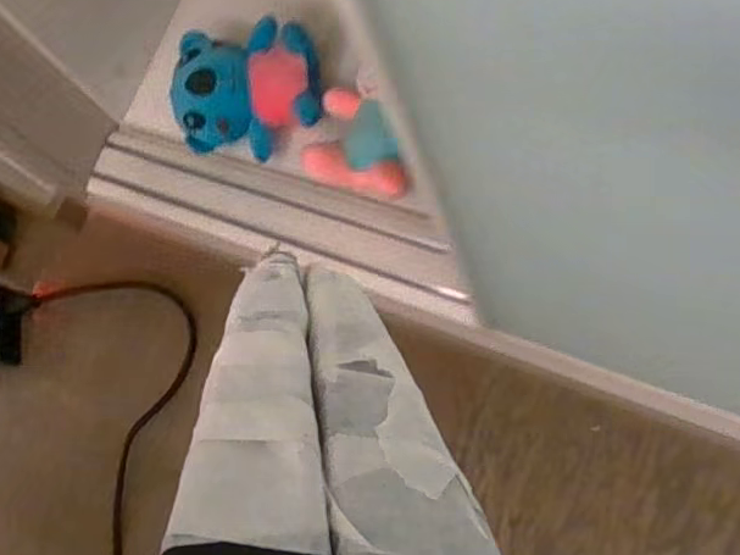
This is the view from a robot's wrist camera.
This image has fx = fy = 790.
> Of the two, the point at [178, 57] and the point at [544, 62], which is closest to the camera?
The point at [544, 62].
> How far is the point at [110, 121] from where the picture was taken?
98.0 centimetres.
> Give me the range from the camera to the point at [686, 273].
48.2 centimetres.
> For this image, determine the depth of the point at [660, 17].
28.3 centimetres.
> I'm trying to tell which is farther from the camera, the point at [32, 498] or the point at [12, 60].
The point at [32, 498].
> Taking depth into account, what's the distance between the point at [32, 498] and the point at [660, 17]?
92.3 centimetres.
